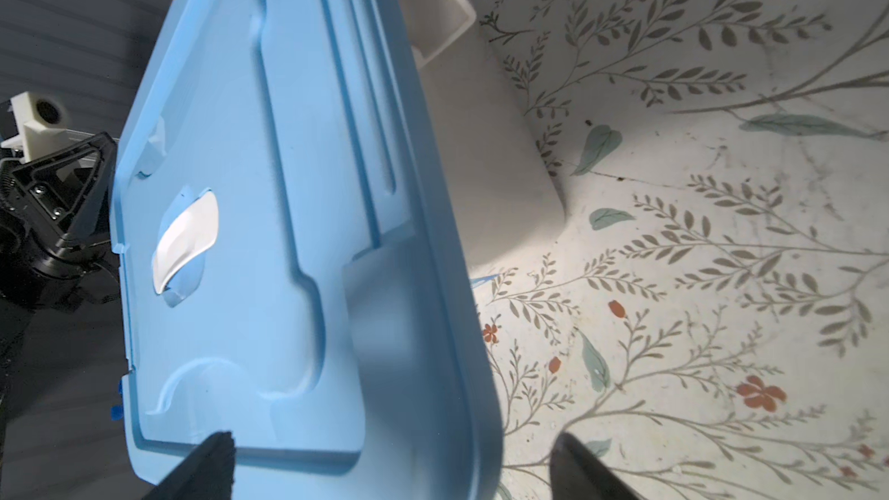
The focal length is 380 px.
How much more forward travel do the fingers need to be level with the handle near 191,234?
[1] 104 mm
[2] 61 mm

1

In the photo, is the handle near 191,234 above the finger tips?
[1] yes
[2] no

1

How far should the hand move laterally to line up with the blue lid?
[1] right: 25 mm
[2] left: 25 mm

2

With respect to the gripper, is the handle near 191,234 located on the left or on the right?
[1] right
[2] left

2

